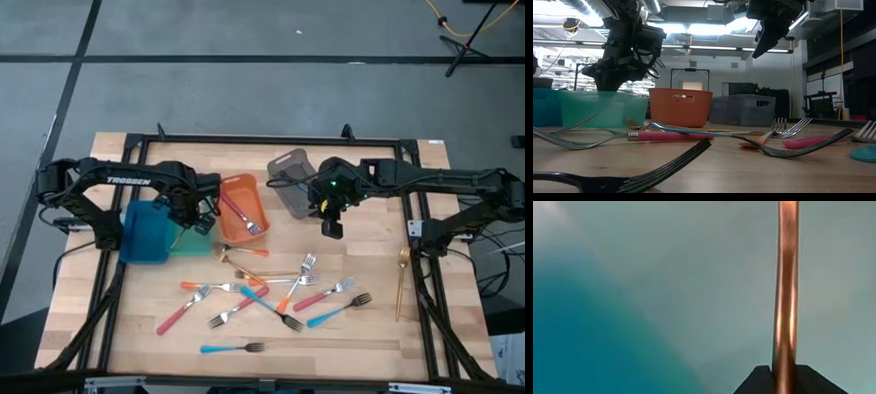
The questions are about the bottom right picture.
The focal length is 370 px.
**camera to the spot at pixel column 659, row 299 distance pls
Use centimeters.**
~15.0cm

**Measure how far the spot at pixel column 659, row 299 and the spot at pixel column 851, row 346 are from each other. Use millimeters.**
~84mm

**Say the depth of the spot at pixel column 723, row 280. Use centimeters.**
~14.4cm

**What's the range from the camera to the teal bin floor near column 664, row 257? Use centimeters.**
~14.1cm

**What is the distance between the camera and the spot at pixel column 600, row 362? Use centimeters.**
~16.6cm

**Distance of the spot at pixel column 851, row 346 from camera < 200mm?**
yes

